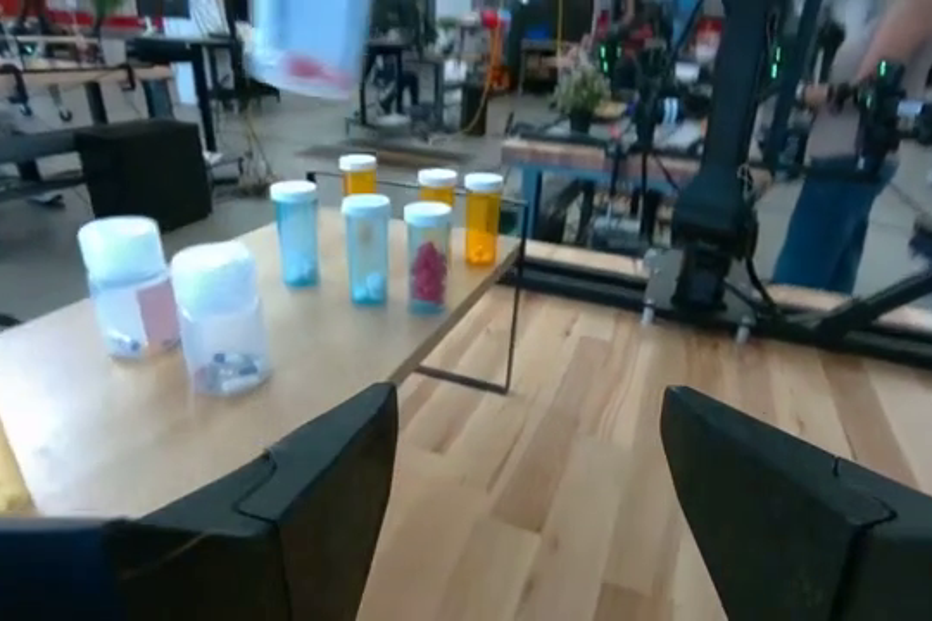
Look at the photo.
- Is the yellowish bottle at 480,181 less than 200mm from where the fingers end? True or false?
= False
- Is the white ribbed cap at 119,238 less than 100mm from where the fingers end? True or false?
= False
